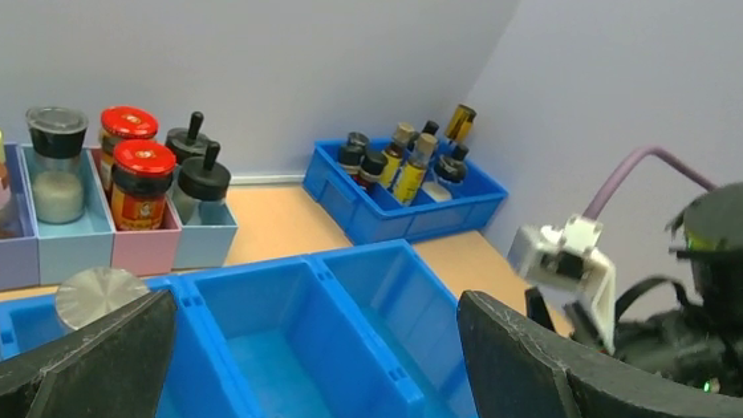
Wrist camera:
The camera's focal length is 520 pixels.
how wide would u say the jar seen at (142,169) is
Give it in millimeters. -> 59 mm.
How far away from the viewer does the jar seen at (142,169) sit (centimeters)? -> 54.5 cm.
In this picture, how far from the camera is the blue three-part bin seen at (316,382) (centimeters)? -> 57.4 cm.
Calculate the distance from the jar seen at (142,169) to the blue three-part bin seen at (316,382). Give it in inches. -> 11.7 in.
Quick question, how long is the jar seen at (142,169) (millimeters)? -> 101 mm.
